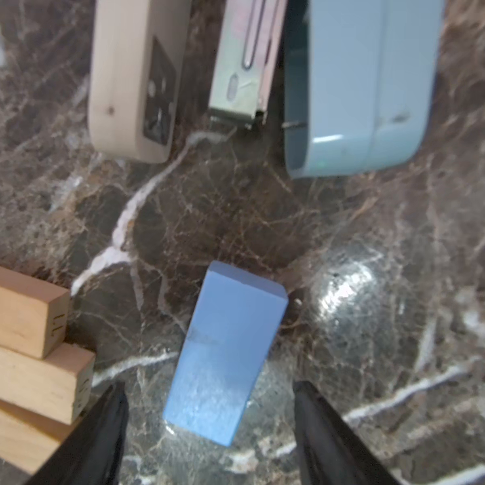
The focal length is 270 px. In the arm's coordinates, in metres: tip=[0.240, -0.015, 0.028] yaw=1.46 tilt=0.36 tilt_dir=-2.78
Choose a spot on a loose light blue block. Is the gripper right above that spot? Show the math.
Loose light blue block: at (226, 352)
Spot straight below the gripper: (213, 388)
Offset right in the image ≈ 0.006 m
Offset up in the image ≈ 0.014 m
Image right, in the arm's axes = (cos(yaw), sin(yaw)) = (cos(1.46), sin(1.46)) = (0.111, 0.994)
Image up, in the arm's axes = (-sin(yaw), cos(yaw)) = (-0.994, 0.111)
Move = offset right × image right + offset up × image up = 0.006 × (0.111, 0.994) + 0.014 × (-0.994, 0.111) = (-0.013, 0.008) m
New position = tip + move = (0.240, -0.015) + (-0.013, 0.008) = (0.227, -0.007) m
Distance to move = √((-0.013)² + 0.008²) = 0.015 m
Lined up (within 0.02 m)? 0.015 < 0.02, so yes
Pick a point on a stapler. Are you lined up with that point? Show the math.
Stapler: at (362, 83)
Spot straight below the gripper: (213, 388)
Offset right in the image ≈ 0.036 m
Offset up in the image ≈ 0.087 m
Image right, in the arm's axes = (cos(yaw), sin(yaw)) = (cos(1.46), sin(1.46)) = (0.111, 0.994)
Image up, in the arm's axes = (-sin(yaw), cos(yaw)) = (-0.994, 0.111)
Move = offset right × image right + offset up × image up = 0.036 × (0.111, 0.994) + 0.087 × (-0.994, 0.111) = (-0.082, 0.045) m
New position = tip + move = (0.240, -0.015) + (-0.082, 0.045) = (0.158, 0.030) m
Distance to move = √((-0.082)² + 0.045²) = 0.094 m
Lined up (within 0.02 m)? 0.094 ≥ 0.02, so no
